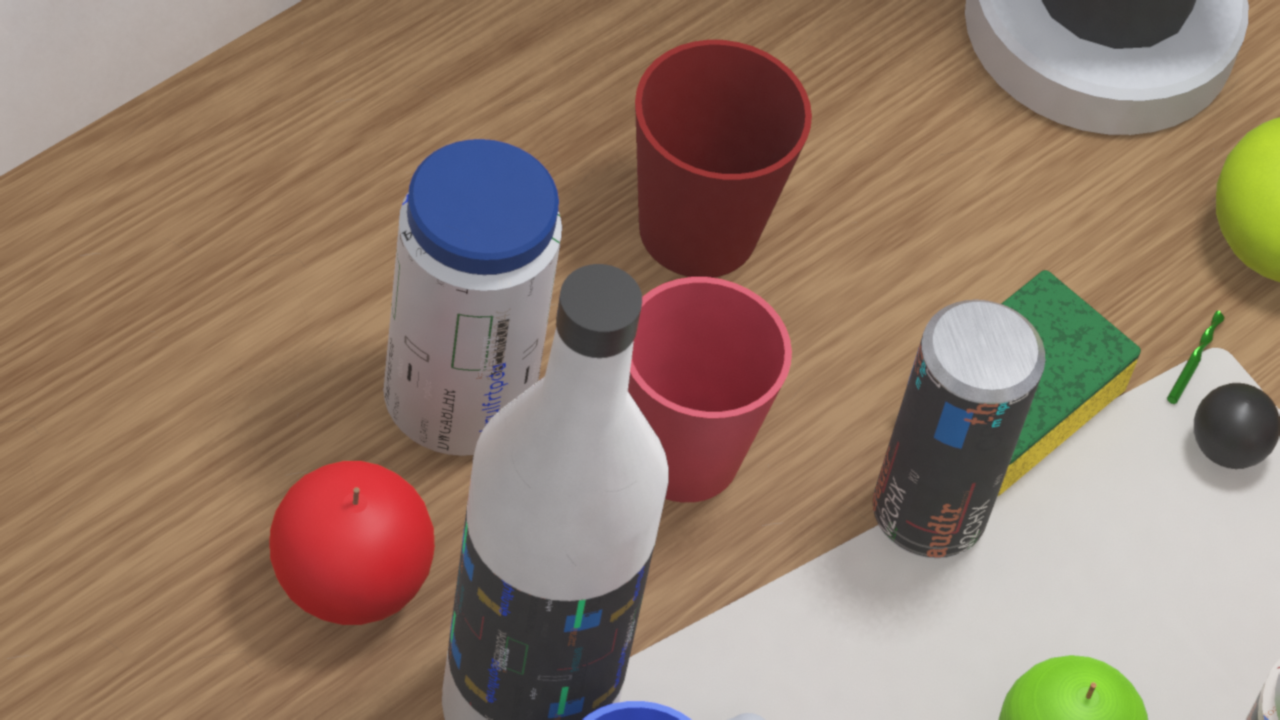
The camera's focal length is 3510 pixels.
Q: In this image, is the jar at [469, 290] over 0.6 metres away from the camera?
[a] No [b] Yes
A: b
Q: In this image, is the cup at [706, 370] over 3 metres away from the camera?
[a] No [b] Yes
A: a
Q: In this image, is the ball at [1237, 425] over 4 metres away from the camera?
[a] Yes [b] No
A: b
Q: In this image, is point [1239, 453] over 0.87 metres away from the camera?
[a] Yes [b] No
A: a
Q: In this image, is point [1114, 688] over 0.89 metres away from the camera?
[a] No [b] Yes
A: b
